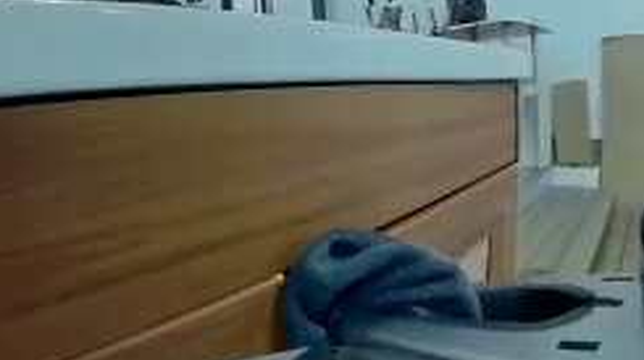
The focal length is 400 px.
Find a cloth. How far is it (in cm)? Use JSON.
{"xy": [356, 274], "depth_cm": 14.4}
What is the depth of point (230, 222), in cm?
13.2
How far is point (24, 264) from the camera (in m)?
0.086
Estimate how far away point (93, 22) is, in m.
0.096
